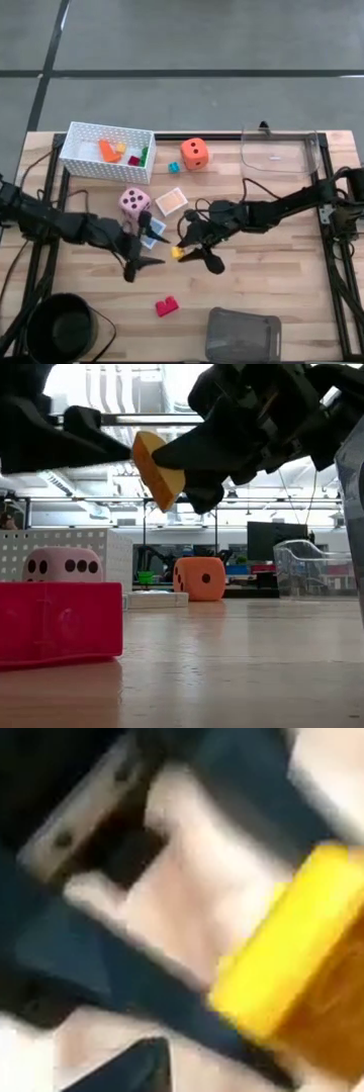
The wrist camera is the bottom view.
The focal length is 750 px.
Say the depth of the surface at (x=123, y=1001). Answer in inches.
5.3 in.
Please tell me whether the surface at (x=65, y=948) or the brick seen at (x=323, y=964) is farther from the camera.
The surface at (x=65, y=948).
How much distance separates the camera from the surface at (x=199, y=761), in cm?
14.9 cm.
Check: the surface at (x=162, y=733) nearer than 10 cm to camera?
No.
